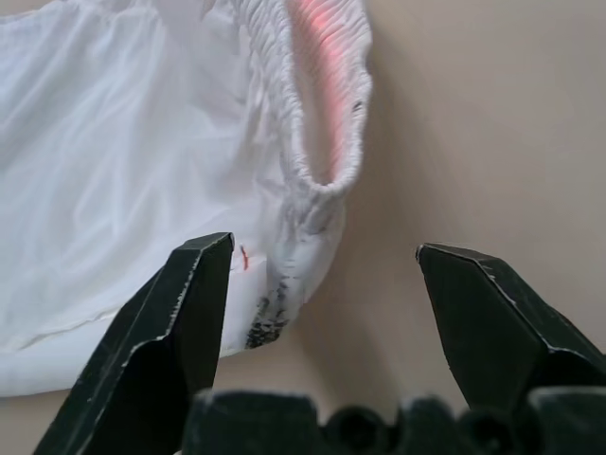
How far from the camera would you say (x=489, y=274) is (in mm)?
71

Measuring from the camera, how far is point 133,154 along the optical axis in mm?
189

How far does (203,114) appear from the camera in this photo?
18.4 cm

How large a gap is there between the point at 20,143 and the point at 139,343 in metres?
0.217

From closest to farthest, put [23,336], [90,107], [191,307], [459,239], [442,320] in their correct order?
[191,307] < [442,320] < [459,239] < [23,336] < [90,107]

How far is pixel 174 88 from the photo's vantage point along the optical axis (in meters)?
0.196

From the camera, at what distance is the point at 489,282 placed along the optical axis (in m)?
0.070

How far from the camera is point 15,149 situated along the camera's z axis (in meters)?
0.213

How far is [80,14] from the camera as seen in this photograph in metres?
0.237

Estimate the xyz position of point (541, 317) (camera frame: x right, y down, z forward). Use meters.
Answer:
(0.041, 0.016, 0.063)

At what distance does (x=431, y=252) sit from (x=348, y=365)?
0.139 ft

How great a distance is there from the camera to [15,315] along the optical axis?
0.166m

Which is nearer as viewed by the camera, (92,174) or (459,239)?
(459,239)

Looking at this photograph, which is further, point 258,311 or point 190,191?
point 190,191

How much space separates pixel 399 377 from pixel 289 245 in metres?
0.052

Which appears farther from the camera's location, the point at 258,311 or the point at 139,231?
the point at 139,231

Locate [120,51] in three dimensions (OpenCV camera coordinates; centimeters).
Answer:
(-10.6, -10.2, 22.1)

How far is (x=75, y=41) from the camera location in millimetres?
231

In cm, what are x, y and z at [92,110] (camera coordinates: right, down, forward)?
(-11.8, -6.5, 21.3)

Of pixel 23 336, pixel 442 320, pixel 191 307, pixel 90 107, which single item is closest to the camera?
pixel 191 307

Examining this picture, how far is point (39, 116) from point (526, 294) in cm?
25.7

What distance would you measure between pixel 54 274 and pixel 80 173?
5.5cm
